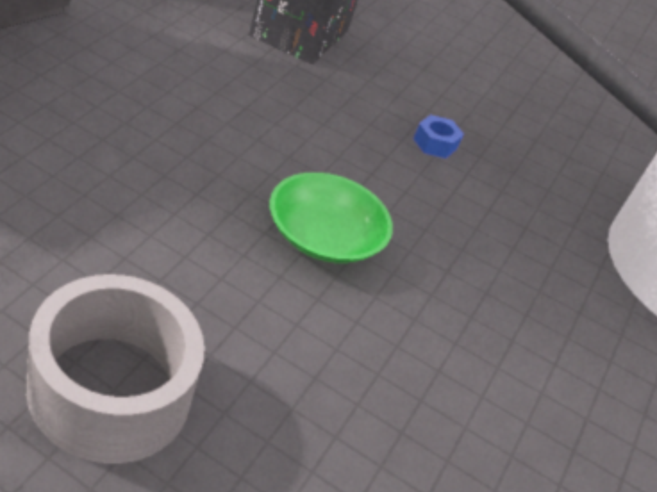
the nut near (x=438, y=136)–the bowl near (x=331, y=218) distance	0.141 m
closer to viewer the nut near (x=438, y=136) vs the point at (x=163, y=307)	the point at (x=163, y=307)
the point at (x=279, y=211) → the point at (x=341, y=116) length	0.158 m
range to the bowl near (x=331, y=218)	0.669 m
